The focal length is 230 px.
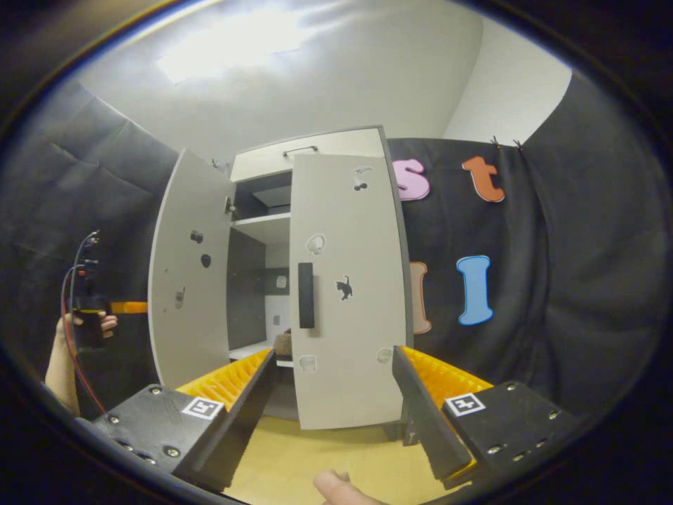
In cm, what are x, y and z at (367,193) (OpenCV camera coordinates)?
(8.0, -16.9, 55.2)

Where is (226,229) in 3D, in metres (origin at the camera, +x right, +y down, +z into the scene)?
(-0.331, -0.080, 0.619)

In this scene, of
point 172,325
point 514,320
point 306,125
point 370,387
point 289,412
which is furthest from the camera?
point 306,125

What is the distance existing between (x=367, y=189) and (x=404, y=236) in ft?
0.55

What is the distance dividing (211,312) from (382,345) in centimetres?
44.4

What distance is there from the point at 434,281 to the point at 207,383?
2.814ft

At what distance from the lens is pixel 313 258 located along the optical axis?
50.4 centimetres

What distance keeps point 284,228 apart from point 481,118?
5.976 feet

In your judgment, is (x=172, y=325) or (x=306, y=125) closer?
(x=172, y=325)

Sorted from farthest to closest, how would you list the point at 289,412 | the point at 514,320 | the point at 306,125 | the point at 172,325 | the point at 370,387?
1. the point at 306,125
2. the point at 514,320
3. the point at 289,412
4. the point at 370,387
5. the point at 172,325

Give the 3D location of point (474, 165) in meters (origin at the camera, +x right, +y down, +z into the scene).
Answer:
(0.659, -0.477, 0.855)

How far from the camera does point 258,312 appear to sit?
0.79 m

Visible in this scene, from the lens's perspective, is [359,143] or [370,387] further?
[359,143]

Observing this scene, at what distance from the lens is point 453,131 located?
5.712ft

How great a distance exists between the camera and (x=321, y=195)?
1.756 ft

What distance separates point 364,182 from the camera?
21.88 inches

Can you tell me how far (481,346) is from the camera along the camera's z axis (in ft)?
2.41

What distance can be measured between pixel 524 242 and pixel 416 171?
0.62m

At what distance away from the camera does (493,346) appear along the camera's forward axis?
72.3 cm

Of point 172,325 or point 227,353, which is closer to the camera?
point 172,325

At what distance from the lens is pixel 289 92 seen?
138.0 centimetres

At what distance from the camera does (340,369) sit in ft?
1.48

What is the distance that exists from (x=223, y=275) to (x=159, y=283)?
0.24m
